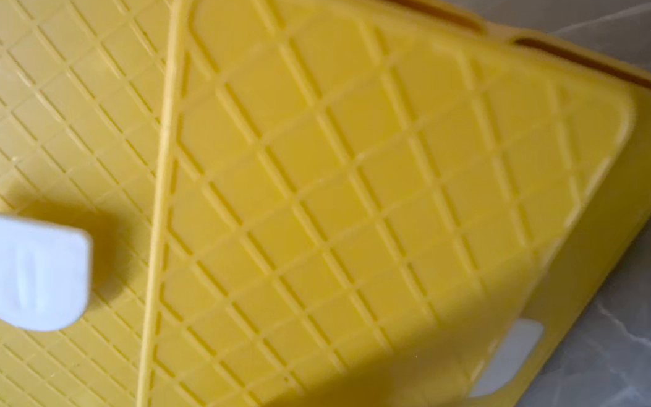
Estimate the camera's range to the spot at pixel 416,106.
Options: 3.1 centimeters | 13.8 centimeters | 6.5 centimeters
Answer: 6.5 centimeters
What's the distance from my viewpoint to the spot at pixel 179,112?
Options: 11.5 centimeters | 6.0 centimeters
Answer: 6.0 centimeters
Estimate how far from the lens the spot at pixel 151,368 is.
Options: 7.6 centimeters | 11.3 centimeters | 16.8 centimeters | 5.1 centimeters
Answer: 7.6 centimeters
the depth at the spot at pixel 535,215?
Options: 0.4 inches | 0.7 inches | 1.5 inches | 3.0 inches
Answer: 3.0 inches
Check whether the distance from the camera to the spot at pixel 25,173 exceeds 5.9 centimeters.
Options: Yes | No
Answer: Yes
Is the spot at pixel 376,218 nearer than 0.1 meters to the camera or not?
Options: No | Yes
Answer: Yes
